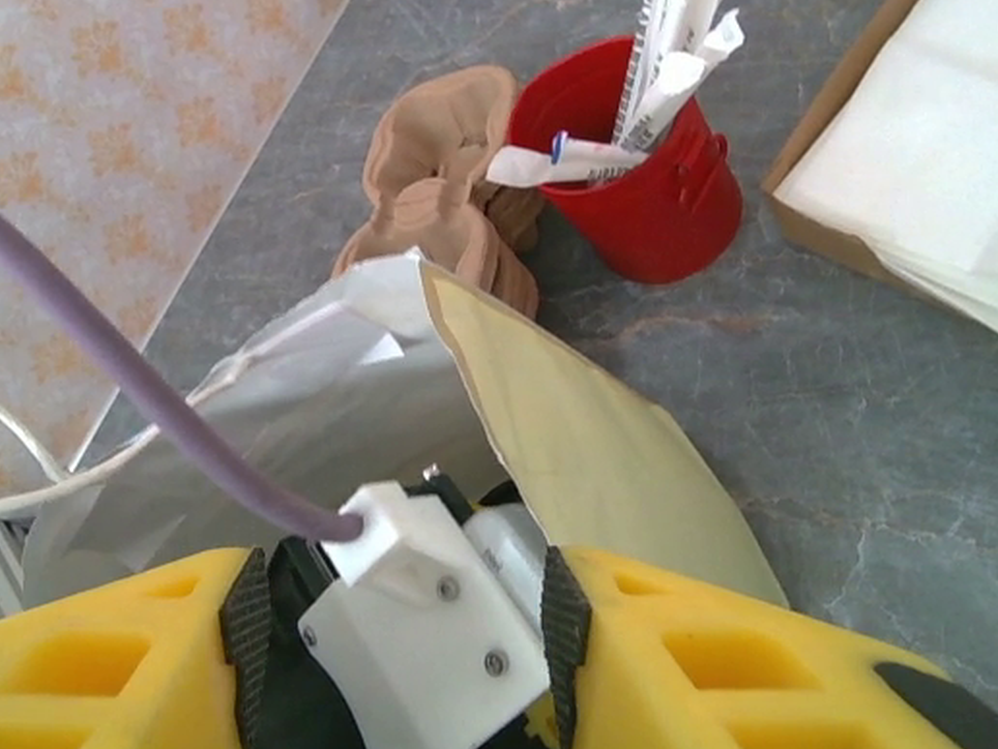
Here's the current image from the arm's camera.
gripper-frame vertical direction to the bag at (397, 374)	down
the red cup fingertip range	339 millimeters
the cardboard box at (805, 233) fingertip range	367 millimeters
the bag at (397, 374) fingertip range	157 millimeters
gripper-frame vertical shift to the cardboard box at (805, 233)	68 millimeters down
